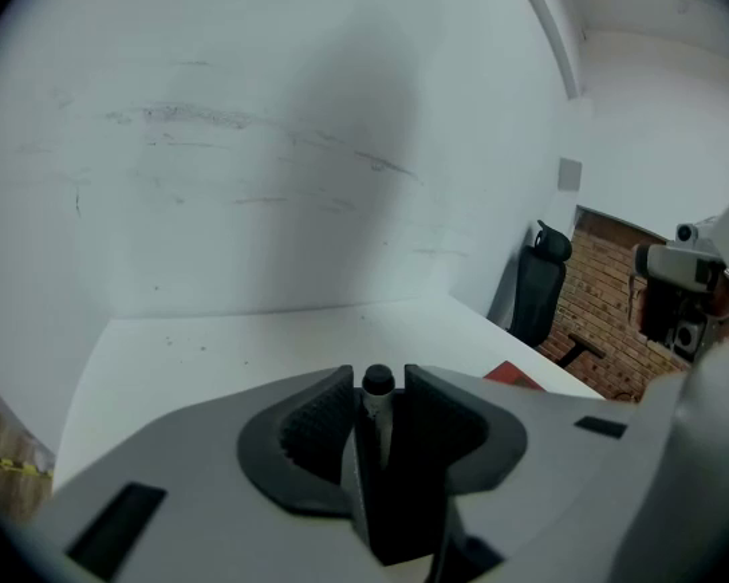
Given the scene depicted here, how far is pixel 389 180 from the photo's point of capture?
23.8 cm

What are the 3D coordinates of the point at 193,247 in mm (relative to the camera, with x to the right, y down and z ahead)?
(-170, -40, 166)

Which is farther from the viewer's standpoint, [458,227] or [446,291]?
[446,291]

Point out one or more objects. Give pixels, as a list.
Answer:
- pen (377, 382)

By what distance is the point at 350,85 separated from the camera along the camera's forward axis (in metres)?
0.154

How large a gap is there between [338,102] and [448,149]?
7.41 inches

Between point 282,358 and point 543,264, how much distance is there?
839 mm

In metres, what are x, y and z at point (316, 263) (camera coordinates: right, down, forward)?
(-0.060, -0.035, 0.247)

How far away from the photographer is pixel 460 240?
0.379m

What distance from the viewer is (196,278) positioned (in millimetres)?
181

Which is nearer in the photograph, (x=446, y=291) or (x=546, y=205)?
(x=446, y=291)

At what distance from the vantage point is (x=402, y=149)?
22.3 centimetres

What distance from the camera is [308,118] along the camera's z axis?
0.158 m

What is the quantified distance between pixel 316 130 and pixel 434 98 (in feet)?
0.605

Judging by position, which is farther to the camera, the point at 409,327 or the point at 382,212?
the point at 409,327

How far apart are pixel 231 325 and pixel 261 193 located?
15.3cm

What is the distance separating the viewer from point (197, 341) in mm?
186

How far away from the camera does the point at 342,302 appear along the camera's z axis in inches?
11.77
